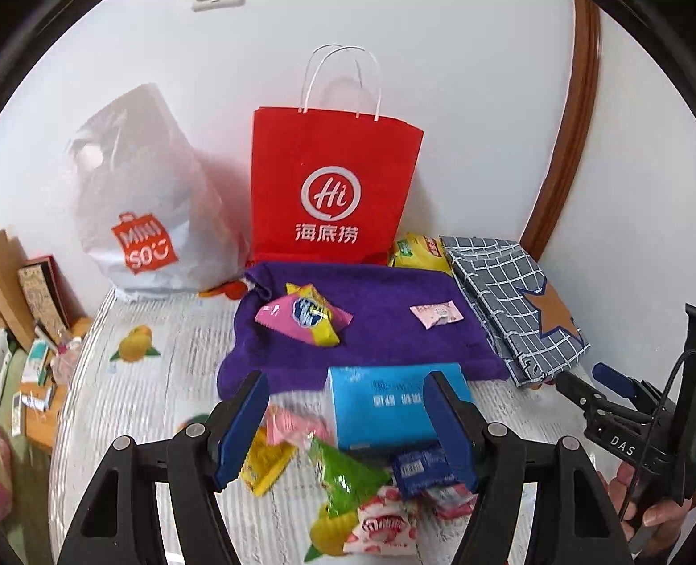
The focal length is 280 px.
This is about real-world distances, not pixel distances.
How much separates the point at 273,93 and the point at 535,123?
0.571 meters

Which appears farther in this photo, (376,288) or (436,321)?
(376,288)

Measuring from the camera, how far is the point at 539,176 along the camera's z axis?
54.8cm

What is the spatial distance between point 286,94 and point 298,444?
0.485 metres

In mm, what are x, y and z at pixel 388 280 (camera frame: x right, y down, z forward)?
(68, -3, 466)

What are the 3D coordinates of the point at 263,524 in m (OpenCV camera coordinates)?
(-0.078, 0.219, 0.168)

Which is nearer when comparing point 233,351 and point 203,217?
point 233,351

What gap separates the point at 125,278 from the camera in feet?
1.034

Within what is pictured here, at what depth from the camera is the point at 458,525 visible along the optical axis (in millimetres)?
179

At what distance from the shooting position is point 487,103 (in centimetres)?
42.2

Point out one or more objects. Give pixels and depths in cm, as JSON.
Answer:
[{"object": "blue tissue box", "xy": [387, 407], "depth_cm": 23.4}, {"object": "purple towel", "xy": [373, 325], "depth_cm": 39.8}, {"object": "small pale pink sachet", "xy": [436, 315], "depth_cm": 40.8}, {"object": "white plastic Miniso bag", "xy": [144, 209], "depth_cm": 26.2}]

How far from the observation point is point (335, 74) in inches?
14.09

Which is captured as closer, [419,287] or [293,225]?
[293,225]

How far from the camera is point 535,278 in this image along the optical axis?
1.666 feet

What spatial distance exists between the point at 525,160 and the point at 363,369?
0.621 m

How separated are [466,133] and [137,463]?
2.056 ft

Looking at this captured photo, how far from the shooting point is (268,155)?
32.1cm

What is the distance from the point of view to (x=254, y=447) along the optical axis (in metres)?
0.203
